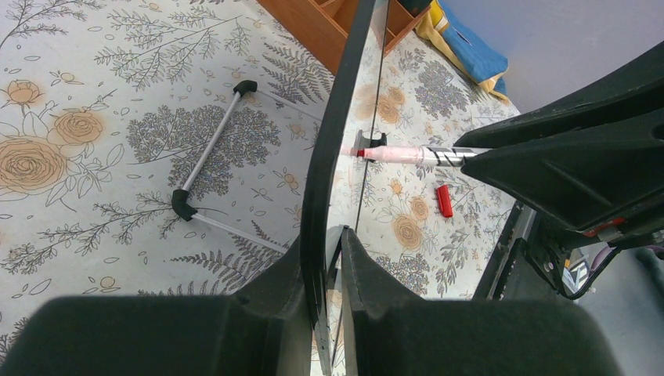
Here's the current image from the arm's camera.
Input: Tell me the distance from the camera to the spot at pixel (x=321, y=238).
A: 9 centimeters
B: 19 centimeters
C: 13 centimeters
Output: A
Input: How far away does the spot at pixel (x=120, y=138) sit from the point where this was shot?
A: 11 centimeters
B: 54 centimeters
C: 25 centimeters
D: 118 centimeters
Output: C
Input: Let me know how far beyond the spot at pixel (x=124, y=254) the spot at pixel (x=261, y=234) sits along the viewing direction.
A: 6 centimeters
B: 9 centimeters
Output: A
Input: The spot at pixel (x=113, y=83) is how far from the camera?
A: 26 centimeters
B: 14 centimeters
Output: A
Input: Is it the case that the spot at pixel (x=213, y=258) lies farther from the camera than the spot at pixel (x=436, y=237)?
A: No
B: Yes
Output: A
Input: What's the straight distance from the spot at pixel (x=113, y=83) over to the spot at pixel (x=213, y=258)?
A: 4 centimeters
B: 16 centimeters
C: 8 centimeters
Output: B
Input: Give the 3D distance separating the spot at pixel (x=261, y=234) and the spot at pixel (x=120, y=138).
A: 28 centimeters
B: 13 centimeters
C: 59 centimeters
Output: B
